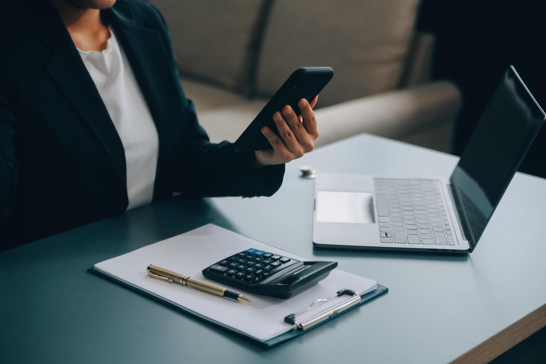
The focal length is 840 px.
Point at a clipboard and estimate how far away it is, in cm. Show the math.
Pixel: (279, 309)
Opposite edges: (91, 268), (384, 292)
Apparent size = sqrt((384 - 91)**2 + (292 - 268)**2) = 294 px
Physical size ~ 33.9 cm
Distance from the camera = focal length * physical size / apparent size = 840 * 33.9 / 294 = 96.9 cm
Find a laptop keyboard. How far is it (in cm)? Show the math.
Pixel: (412, 212)
Opposite edges: (375, 188), (454, 240)
Apparent size = sqrt((454 - 375)**2 + (240 - 188)**2) = 95 px
Physical size ~ 13.5 cm
Distance from the camera = focal length * physical size / apparent size = 840 * 13.5 / 95 = 119.4 cm
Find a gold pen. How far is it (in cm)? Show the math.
Pixel: (194, 283)
Opposite edges: (147, 268), (250, 301)
Apparent size = sqrt((250 - 147)**2 + (301 - 268)**2) = 108 px
Physical size ~ 12.8 cm
Distance from the camera = focal length * physical size / apparent size = 840 * 12.8 / 108 = 99.6 cm
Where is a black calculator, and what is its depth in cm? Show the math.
Pixel: (268, 273)
Opposite edges: (202, 270), (327, 275)
Apparent size = sqrt((327 - 202)**2 + (275 - 270)**2) = 125 px
Physical size ~ 14.6 cm
Distance from the camera = focal length * physical size / apparent size = 840 * 14.6 / 125 = 98.1 cm
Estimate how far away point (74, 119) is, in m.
1.22
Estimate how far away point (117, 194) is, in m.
1.29
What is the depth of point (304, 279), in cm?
96.7
